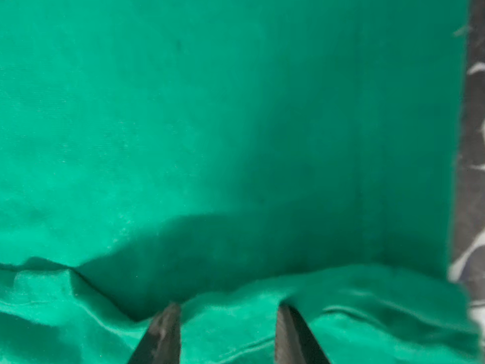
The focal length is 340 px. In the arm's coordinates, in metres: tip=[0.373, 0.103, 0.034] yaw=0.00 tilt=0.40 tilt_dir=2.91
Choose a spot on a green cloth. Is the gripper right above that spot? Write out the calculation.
Green cloth: at (178, 125)
Spot straight below the gripper: (254, 273)
Offset right in the image ~ -0.025 m
Offset up in the image ~ 0.047 m
Image right, in the arm's axes = (cos(yaw), sin(yaw)) = (cos(0.00), sin(0.00)) = (1.000, 0.000)
Image up, in the arm's axes = (-sin(yaw), cos(yaw)) = (0.000, 1.000)
Move = offset right * image right + offset up * image up = -0.025 * (1.000, 0.000) + 0.047 * (0.000, 1.000) = (-0.025, 0.047) m
Goal = tip + move = (0.373, 0.103) + (-0.025, 0.047) = (0.348, 0.150) m
Distance to move = sqrt((-0.025)**2 + 0.047**2) = 0.053 m
Lined up (within 0.02 m)? 0.053 >= 0.02, so no
